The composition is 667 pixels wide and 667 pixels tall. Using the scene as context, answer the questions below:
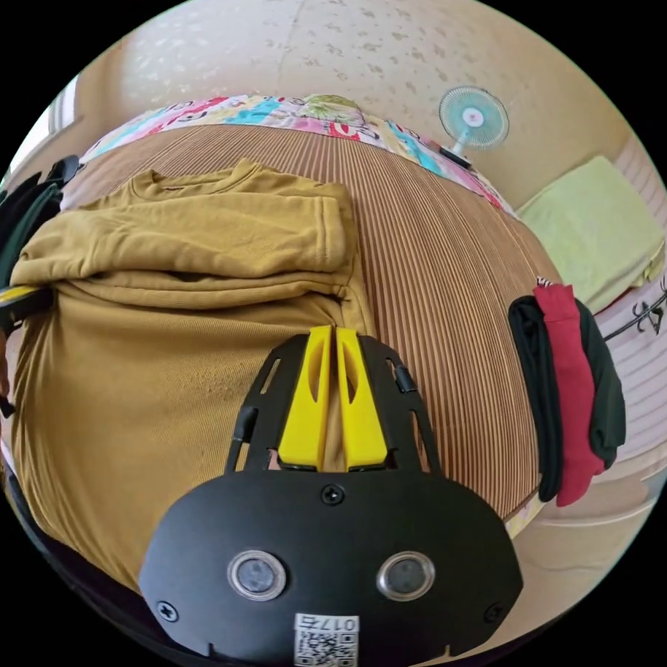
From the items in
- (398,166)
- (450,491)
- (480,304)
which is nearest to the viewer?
(450,491)

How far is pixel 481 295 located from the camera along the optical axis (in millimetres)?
322

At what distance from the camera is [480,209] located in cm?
57.4

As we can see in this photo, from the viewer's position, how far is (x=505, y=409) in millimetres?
235

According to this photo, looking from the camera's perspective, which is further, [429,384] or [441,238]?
[441,238]

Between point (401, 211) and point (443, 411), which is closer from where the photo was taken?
point (443, 411)

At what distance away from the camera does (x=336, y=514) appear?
0.131 ft

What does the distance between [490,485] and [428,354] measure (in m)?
0.210

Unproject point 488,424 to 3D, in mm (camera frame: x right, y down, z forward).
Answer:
(212, 122, 215)

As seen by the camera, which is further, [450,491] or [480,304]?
[480,304]

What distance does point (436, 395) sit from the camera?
8.16 inches

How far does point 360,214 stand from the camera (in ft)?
1.006

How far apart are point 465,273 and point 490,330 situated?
117mm

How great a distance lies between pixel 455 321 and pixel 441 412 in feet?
0.445

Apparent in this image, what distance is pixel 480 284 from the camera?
0.337 meters

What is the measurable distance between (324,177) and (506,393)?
0.504 m

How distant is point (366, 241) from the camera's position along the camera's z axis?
0.912 ft

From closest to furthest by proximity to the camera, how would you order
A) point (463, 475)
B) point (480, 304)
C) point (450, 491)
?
point (450, 491) < point (463, 475) < point (480, 304)

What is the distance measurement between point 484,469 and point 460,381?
128mm

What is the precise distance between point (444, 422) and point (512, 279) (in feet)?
1.606

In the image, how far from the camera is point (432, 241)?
1.108 ft

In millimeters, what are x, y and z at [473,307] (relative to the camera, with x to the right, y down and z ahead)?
(233, -44, 294)

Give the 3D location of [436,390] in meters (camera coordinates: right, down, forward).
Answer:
(0.116, 0.064, 0.209)
